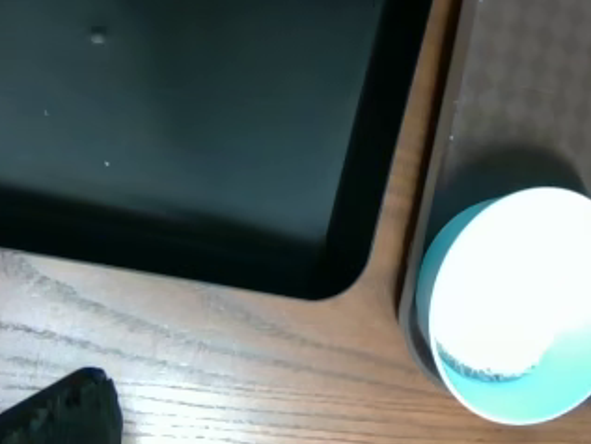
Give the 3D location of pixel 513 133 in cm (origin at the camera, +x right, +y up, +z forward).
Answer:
(12.1, 4.9, 32.2)

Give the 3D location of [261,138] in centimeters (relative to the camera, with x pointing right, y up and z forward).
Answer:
(-1.5, 4.0, 29.5)

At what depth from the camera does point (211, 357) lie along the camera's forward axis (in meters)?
0.304

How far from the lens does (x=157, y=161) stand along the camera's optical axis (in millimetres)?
287

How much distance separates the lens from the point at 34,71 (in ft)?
0.893

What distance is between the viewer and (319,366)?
316mm

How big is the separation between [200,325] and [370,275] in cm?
8.7

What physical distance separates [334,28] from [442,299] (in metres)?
0.148

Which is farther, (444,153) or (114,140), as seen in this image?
(444,153)

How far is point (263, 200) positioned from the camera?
0.982 feet

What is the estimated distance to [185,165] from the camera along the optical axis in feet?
0.951

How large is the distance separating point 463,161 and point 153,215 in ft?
0.524

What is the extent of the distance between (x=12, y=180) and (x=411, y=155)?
185 millimetres

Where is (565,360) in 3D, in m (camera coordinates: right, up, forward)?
(0.146, -0.076, 0.316)

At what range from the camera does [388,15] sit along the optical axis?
0.294 m

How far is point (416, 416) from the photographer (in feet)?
1.091

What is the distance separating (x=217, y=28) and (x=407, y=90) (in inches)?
3.66

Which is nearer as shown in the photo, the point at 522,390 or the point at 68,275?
the point at 68,275

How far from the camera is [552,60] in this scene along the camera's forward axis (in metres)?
0.322

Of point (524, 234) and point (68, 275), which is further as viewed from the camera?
point (524, 234)

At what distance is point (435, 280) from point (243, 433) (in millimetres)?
123
